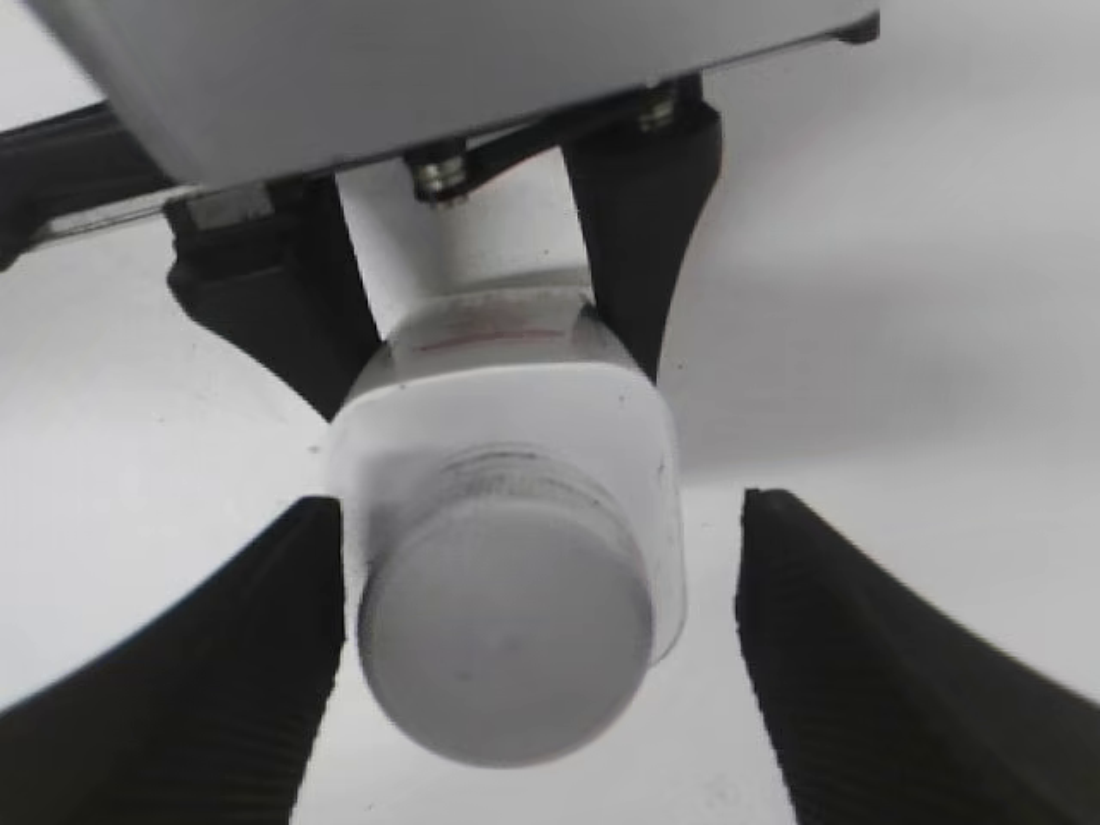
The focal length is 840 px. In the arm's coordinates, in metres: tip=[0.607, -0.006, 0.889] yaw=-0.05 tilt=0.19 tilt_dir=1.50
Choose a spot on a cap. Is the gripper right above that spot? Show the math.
Cap: at (509, 647)
Where the gripper would land: (546, 558)
Offset right in the image: about -0.005 m
Offset up in the image: about -0.004 m
Image right, in the arm's axes = (cos(yaw), sin(yaw)) = (cos(-0.05), sin(-0.05)) = (0.999, -0.050)
Image up, in the arm's axes = (-sin(yaw), cos(yaw)) = (0.050, 0.999)
Move = offset right * image right + offset up * image up = -0.005 * (0.999, -0.050) + (-0.004) * (0.050, 0.999) = (-0.005, -0.004) m
New position = tip + move = (0.607, -0.006) + (-0.005, -0.004) = (0.602, -0.010) m
Distance to move = sqrt((-0.005)^2 + (-0.004)^2) = 0.006 m
Lined up (within 0.02 m)? 0.006 < 0.02, so yes
